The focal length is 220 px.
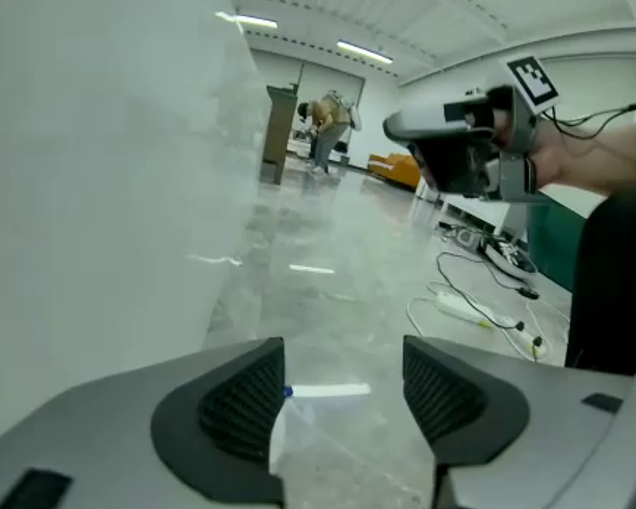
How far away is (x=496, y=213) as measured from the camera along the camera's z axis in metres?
1.89

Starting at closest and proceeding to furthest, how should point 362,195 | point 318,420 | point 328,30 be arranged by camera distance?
point 318,420
point 362,195
point 328,30

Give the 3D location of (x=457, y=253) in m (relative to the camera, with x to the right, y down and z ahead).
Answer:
(0.925, 0.007, 1.306)

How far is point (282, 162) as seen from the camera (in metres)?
1.79

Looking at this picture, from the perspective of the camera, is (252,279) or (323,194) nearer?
(252,279)

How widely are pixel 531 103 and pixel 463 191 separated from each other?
11.6cm

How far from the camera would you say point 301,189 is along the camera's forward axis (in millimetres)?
1893

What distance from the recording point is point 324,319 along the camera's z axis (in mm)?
575

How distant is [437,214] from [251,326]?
2616 mm

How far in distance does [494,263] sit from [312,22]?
5.04 m

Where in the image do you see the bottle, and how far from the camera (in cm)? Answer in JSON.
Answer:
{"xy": [283, 427], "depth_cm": 31.9}

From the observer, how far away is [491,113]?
0.475ft

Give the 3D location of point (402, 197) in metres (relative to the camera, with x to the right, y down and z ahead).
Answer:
(1.261, -0.850, 3.093)

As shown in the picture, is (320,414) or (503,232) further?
(503,232)

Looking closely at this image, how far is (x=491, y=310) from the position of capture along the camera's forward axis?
74.6cm

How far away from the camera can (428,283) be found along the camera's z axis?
855 mm

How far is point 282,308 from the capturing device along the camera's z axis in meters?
0.58

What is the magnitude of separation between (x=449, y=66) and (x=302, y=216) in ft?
14.85
